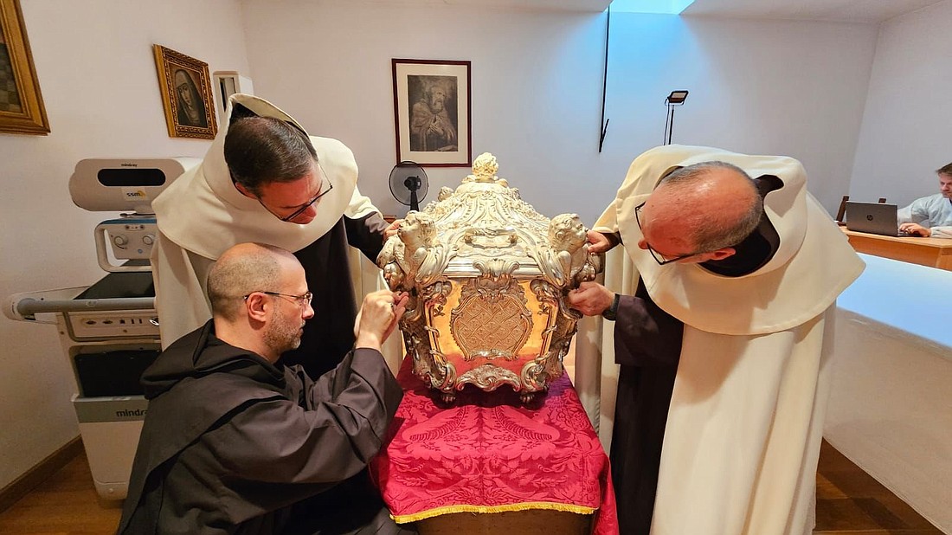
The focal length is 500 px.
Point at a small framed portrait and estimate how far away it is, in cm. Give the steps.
Position in the image: (432, 112)
Edge pixels: (425, 59), (440, 165)
Size in the image = sqrt((440 - 425)^2 + (165 - 59)^2) = 107 px
Physical size: about 65.6 cm
Distance = focal length * physical size / size in the image = 500 * 65.6 / 107 = 306.5 cm
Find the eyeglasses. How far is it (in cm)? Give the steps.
Position in the image: (303, 206)
Edge pixels: (262, 207), (333, 188)
Size in the image = sqrt((333 - 262)^2 + (207 - 188)^2) = 73 px
Physical size: about 15.2 cm
Distance = focal length * physical size / size in the image = 500 * 15.2 / 73 = 104.1 cm
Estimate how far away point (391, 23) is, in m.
2.918
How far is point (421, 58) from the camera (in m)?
2.989
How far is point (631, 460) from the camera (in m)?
1.160
